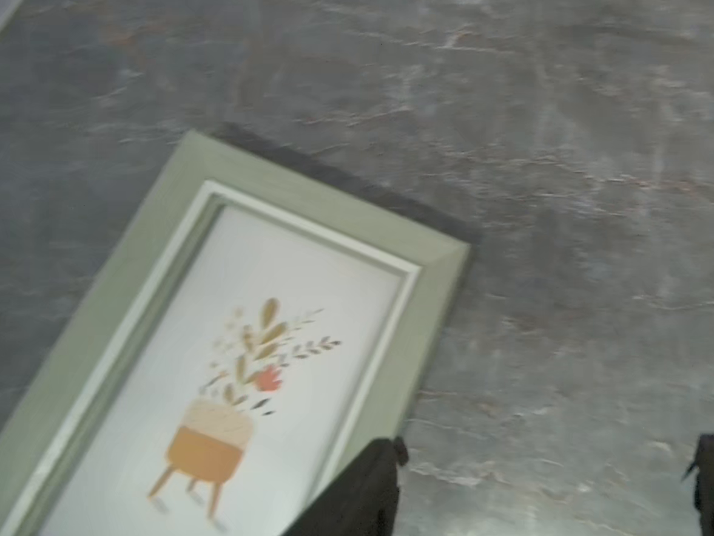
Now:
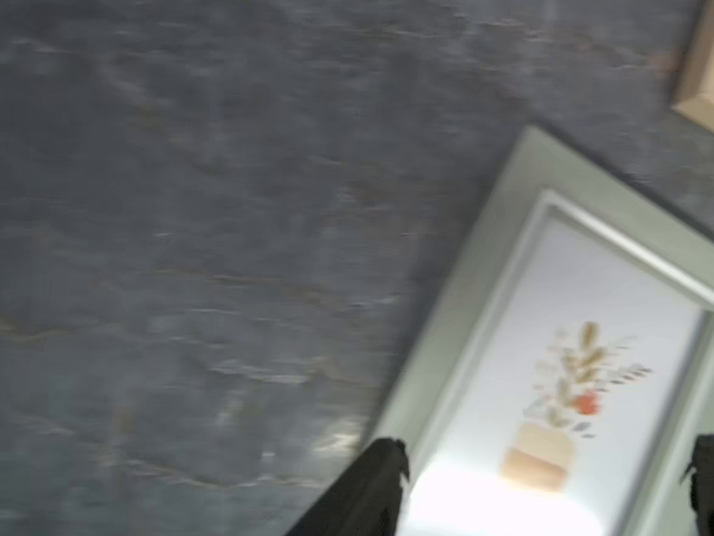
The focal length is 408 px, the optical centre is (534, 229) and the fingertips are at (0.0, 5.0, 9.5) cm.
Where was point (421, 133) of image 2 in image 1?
[562, 270]
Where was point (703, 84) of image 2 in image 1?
out of view
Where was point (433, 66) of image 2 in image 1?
[569, 217]
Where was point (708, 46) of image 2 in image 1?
out of view
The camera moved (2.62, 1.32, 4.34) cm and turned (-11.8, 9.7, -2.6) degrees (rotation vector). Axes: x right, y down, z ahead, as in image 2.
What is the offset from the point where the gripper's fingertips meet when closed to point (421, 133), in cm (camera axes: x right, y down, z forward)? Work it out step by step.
In image 1: (562, 270)
Lens distortion: small
Without the rotation = (562, 270) rotated by (11.8, -9.7, 2.6) degrees = (493, 185)
Parallax in x = 493 − 421 = 72 px
Pixels from centre = 493 − 534 = -41 px
Depth = (focal length × move right − pixels from centre × move ahead) / parallax = (408 × 2.62 − (-41) × 4.34) / 72 = (1068.96 − (-177.94)) / 72 = 1246.9 / 72 = 17.3 cm
Right of the camera ≈ -4.8 cm
Down from the camera ≈ -3.8 cm
Offset = (right, down, depth) − fingertips = (-4.8, -3.8, 17.3) − (0.0, 5.0, 9.5) = (-4.8, -8.8, 7.8) cm
If I closed now, would that point be between the fingertips? no
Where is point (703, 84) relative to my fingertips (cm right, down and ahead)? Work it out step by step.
In image 1: out of view, so can't triangulate
Depth ≈ 18.8 cm
Right of the camera ≈ 7.8 cm
Down from the camera ≈ -6.3 cm
Offset = (right, down, depth) − fingertips = (7.8, -6.3, 18.8) − (0.0, 5.0, 9.5) = (7.8, -11.3, 9.3) cm
If I closed now, would that point be between the fingertips? no
